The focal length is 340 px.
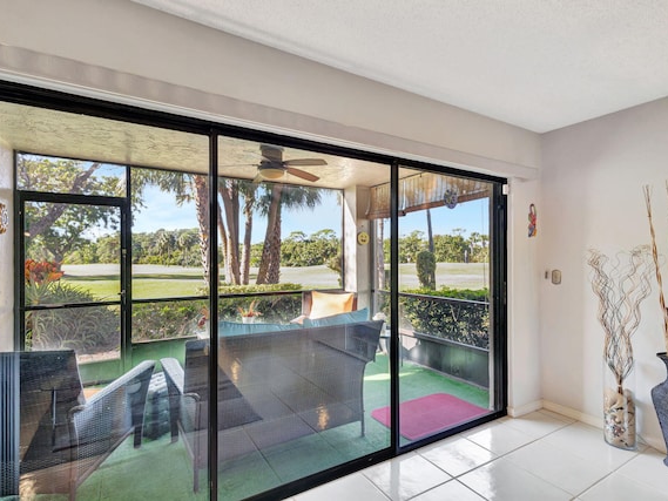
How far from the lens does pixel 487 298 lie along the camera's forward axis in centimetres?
318

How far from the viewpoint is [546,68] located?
82.9 inches

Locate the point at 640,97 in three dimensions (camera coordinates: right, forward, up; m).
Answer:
(2.27, 2.50, 1.13)

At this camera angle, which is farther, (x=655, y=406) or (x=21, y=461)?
(x=655, y=406)

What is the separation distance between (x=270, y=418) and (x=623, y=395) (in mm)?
2662

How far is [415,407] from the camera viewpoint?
282cm

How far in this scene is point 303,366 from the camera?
7.32 feet

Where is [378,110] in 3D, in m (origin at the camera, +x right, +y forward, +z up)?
(0.30, 2.31, 0.95)

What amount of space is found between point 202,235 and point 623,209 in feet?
10.5

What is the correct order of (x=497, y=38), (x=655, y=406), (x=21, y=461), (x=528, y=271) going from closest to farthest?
(x=21, y=461), (x=497, y=38), (x=655, y=406), (x=528, y=271)

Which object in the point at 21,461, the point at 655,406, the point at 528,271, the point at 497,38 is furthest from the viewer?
the point at 528,271

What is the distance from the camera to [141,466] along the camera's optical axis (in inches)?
71.4

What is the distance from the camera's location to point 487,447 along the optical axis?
2605 millimetres

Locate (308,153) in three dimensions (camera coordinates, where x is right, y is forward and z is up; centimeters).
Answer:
(-17, 223, 64)

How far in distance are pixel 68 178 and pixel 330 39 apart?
150 cm

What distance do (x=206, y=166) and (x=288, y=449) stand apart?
1824 millimetres

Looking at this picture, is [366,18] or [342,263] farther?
[342,263]

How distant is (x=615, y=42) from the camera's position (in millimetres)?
1837

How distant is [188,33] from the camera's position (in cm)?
170

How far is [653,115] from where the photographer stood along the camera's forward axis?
2558 mm

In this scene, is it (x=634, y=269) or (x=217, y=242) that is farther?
(x=634, y=269)

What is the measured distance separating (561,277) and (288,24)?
3053 millimetres

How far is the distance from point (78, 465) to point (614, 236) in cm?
388
